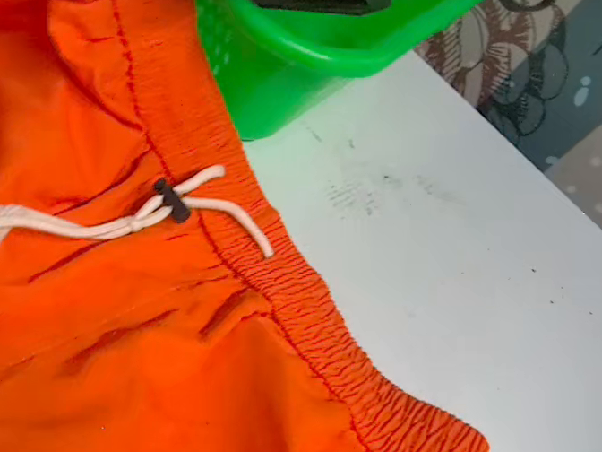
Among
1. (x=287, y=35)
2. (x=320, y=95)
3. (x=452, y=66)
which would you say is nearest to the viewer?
(x=287, y=35)

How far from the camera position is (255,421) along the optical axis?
273mm

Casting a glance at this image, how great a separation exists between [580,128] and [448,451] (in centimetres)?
43.9

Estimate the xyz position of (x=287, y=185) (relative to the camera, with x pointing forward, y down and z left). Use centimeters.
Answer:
(41.8, -2.4, 1.3)

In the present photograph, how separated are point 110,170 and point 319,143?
0.191m

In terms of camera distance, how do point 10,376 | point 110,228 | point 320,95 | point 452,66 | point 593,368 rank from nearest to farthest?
point 10,376
point 110,228
point 320,95
point 593,368
point 452,66

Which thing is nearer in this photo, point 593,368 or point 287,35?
point 287,35

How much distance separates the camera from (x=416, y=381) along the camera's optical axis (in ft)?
1.227

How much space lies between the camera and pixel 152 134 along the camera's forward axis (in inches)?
13.10

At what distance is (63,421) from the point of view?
0.720 ft

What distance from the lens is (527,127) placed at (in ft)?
2.308

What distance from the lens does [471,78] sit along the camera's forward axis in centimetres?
71.6

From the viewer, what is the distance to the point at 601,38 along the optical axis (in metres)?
0.653

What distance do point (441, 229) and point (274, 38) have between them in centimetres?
20.5

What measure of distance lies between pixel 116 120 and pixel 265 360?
0.480 ft

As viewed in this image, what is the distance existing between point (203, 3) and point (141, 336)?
19.8 centimetres

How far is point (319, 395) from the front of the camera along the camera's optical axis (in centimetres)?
30.0

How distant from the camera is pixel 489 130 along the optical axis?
2.066 feet

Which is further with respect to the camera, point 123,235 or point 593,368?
point 593,368

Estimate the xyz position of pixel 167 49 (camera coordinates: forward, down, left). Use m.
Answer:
(0.333, -0.090, 0.074)

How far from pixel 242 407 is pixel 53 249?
0.111m

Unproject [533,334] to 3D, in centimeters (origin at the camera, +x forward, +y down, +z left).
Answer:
(46.6, 7.0, -14.4)

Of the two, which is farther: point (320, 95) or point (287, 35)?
point (320, 95)
